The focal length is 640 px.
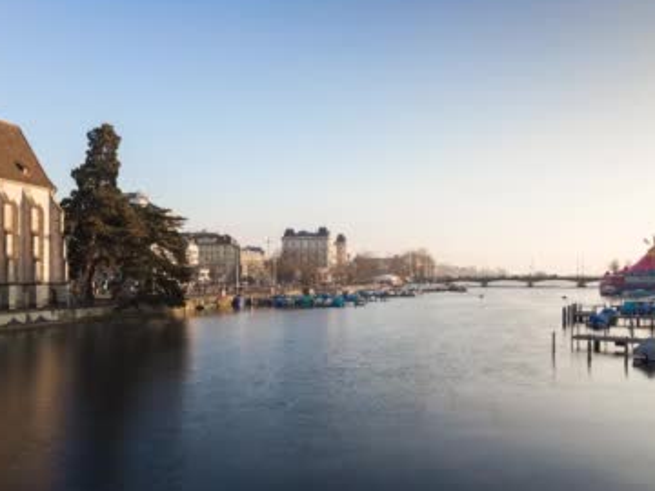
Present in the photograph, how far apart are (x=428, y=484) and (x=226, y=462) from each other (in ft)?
23.1

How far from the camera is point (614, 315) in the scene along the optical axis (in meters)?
79.2

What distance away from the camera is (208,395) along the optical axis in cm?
3458

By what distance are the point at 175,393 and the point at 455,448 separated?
16.4 m

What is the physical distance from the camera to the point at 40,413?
93.4 feet

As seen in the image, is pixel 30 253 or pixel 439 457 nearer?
pixel 439 457

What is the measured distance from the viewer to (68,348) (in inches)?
2044

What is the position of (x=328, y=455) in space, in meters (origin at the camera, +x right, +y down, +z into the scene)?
(0.01, 7.80, 23.92)

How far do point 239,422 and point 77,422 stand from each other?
6.97 meters

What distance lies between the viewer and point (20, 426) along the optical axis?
26.0 metres

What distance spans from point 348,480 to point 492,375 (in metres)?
24.9

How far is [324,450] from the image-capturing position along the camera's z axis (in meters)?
24.6

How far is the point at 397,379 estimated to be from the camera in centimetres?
4174

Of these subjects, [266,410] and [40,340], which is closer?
[266,410]

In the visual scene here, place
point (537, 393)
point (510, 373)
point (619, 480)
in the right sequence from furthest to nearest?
1. point (510, 373)
2. point (537, 393)
3. point (619, 480)

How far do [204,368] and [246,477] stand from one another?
23568 millimetres

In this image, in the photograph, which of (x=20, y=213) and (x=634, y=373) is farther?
(x=20, y=213)

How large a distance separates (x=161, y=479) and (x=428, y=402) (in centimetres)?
1727

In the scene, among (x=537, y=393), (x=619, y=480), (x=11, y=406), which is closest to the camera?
(x=619, y=480)

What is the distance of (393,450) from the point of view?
2480 cm

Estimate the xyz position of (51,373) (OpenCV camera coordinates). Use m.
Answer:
(-17.22, 8.00, 39.17)

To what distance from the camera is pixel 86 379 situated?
125ft

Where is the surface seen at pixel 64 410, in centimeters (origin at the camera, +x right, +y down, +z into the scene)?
(-1233, 771, 2949)
